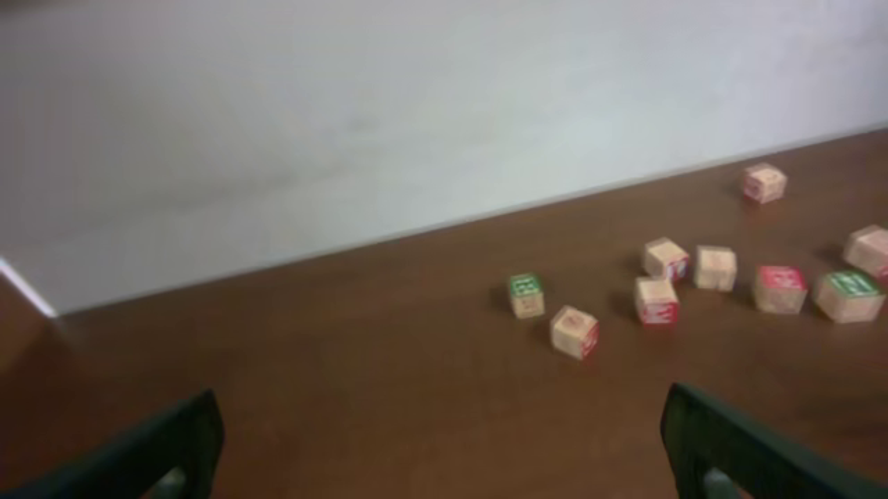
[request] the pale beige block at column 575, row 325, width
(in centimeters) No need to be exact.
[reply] Something like 4 cm.
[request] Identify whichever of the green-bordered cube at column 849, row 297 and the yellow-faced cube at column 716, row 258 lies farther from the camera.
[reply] That's the yellow-faced cube.
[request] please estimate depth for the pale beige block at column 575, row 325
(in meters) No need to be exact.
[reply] Depth: 0.41 m.
